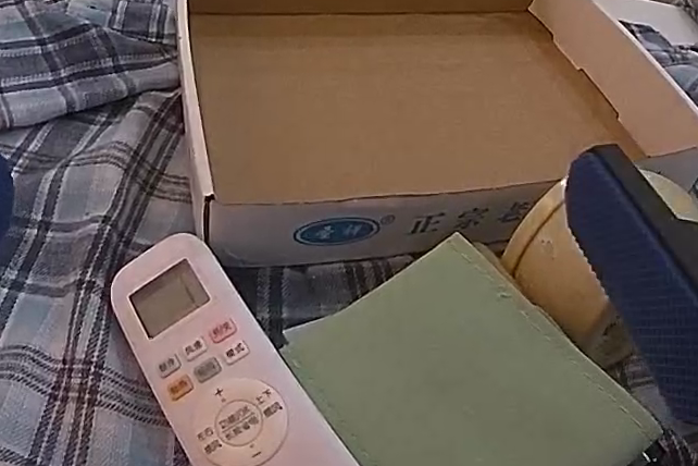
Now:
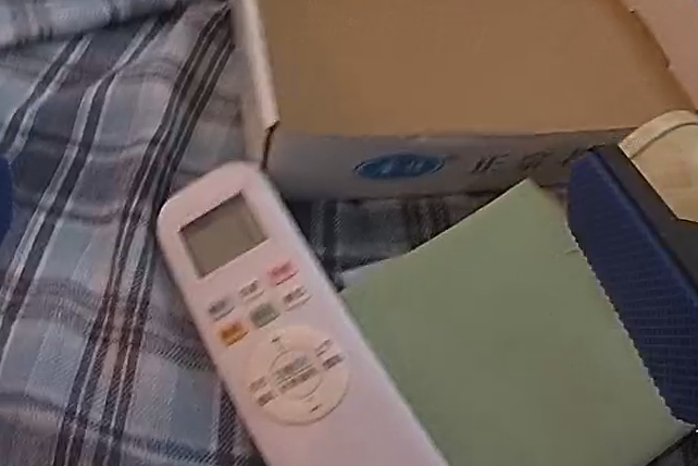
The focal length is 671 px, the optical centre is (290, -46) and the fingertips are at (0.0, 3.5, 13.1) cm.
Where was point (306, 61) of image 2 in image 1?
[244, 137]
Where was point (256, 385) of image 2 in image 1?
[202, 435]
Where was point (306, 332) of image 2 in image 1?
[247, 384]
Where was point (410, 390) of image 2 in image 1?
[349, 435]
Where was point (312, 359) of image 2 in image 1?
[253, 409]
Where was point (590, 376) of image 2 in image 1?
[532, 412]
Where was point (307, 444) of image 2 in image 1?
out of view
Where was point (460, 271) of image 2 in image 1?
[392, 323]
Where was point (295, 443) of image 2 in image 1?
out of view
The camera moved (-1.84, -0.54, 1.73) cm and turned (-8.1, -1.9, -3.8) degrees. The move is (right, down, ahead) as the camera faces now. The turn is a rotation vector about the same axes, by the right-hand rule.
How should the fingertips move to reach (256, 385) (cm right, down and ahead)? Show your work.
In image 1: (202, 435)
Lens distortion: too large to triangulate
Estimated depth ≈ 15.6 cm
Right of the camera ≈ -0.9 cm
Down from the camera ≈ 11.8 cm
Offset = (right, down, depth) - fingertips = (-0.9, 11.8, 15.6) - (0.0, 3.5, 13.1) = (-0.9, 8.3, 2.5) cm
Is that point where the fingertips would close? no
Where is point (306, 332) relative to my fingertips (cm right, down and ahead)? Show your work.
In image 1: (247, 384)
Lens distortion: too large to triangulate
Estimated depth ≈ 16.2 cm
Right of the camera ≈ 0.4 cm
Down from the camera ≈ 10.3 cm
Offset = (right, down, depth) - fingertips = (0.4, 10.3, 16.2) - (0.0, 3.5, 13.1) = (0.4, 6.8, 3.1) cm
Is that point where the fingertips would close? no
